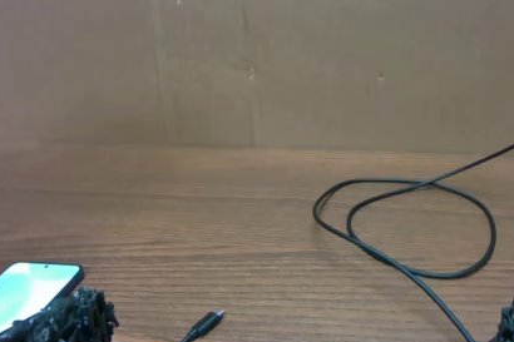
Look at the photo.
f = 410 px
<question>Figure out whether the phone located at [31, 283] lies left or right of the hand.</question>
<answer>left</answer>
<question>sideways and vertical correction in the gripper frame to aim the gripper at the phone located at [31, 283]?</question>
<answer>0.258 m to the left, 0.183 m down</answer>
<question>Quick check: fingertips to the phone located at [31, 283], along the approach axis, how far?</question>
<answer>0.217 m</answer>
